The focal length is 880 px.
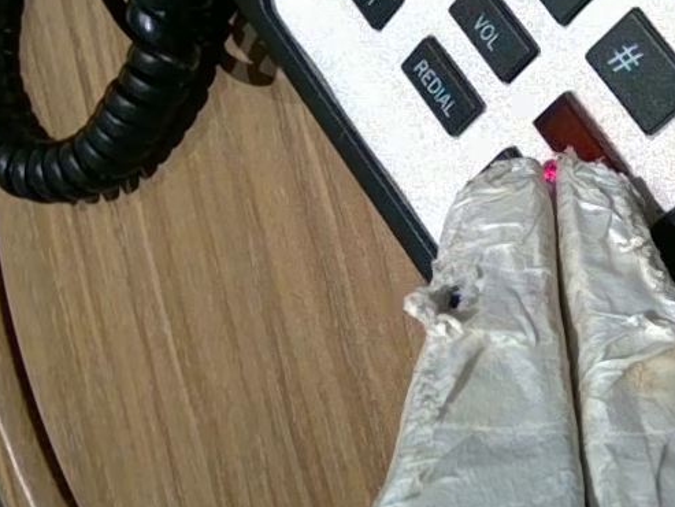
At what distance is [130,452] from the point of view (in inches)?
9.41

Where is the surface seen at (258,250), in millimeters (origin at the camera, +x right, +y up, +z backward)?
(-17, 1, -207)

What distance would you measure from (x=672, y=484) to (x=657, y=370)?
1.4 centimetres

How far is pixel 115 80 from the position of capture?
8.20 inches

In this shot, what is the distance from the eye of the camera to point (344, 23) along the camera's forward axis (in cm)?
15.0

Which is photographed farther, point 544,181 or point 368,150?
point 368,150

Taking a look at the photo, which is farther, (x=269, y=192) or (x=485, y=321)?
(x=269, y=192)

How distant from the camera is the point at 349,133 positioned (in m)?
0.151

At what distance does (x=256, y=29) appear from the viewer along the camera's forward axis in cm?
15.9

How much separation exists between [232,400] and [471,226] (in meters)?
0.124

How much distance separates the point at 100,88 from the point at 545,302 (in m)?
0.166

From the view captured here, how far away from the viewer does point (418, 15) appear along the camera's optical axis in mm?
139

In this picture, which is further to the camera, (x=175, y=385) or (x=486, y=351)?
(x=175, y=385)

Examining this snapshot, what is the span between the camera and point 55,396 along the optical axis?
25.3 centimetres

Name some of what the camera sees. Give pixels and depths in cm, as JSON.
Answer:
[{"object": "small red key", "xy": [567, 126], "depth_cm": 12.5}, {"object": "hash key", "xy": [644, 71], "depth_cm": 11.6}, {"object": "redial key", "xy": [440, 88], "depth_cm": 13.8}]

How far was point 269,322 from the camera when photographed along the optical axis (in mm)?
208

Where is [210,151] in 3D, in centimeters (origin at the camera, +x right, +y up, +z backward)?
(-2.9, 2.4, -21.2)
